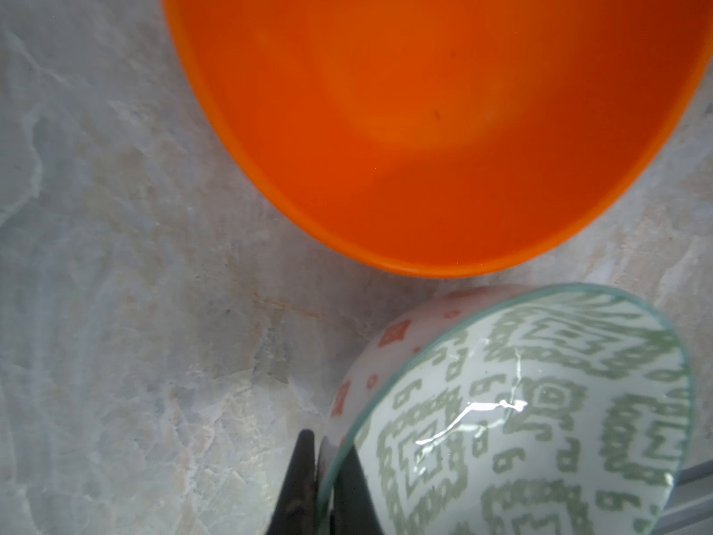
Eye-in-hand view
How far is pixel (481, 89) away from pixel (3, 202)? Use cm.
16.3 cm
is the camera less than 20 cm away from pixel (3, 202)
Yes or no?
Yes
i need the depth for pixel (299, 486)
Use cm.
6.7 cm
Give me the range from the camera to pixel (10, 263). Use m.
0.091 m
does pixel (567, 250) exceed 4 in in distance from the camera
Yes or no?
Yes
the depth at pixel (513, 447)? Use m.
0.133 m
